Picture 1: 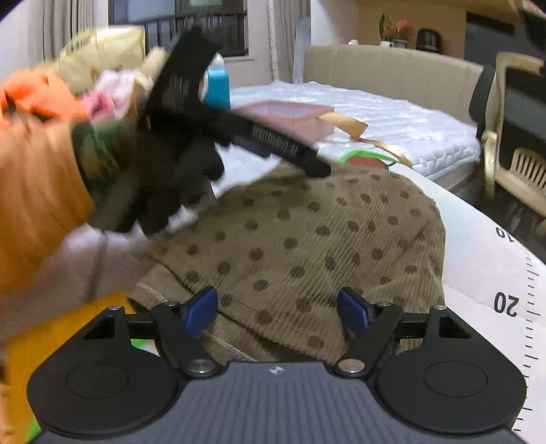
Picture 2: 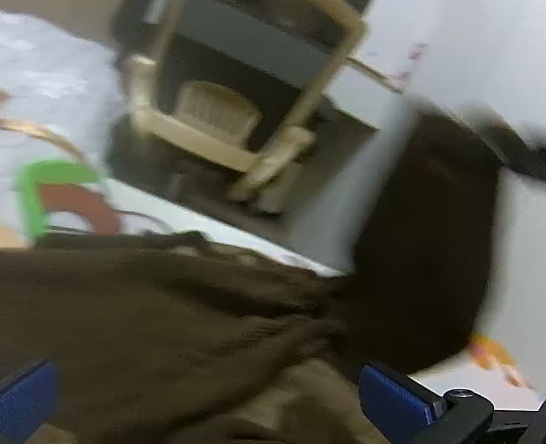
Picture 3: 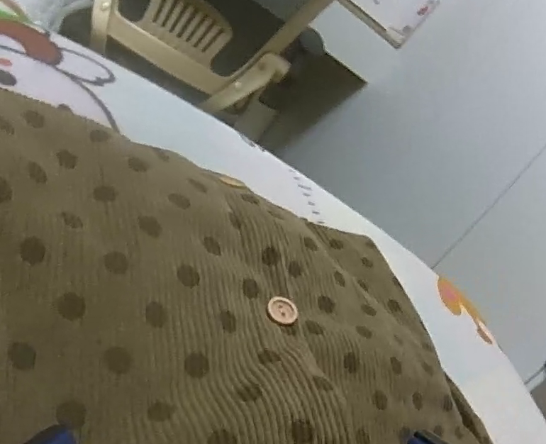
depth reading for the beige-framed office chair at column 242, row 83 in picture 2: 45 inches
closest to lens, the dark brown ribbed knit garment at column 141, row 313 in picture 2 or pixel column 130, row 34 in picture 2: the dark brown ribbed knit garment at column 141, row 313 in picture 2
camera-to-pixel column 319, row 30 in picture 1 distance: 61 inches
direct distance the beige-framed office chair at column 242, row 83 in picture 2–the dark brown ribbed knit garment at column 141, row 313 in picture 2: 37 inches
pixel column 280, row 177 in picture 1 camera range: 8 inches
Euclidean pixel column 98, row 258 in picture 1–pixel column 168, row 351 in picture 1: 10 inches
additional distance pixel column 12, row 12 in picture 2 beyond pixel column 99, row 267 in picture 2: 33 inches
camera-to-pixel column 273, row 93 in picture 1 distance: 47 inches
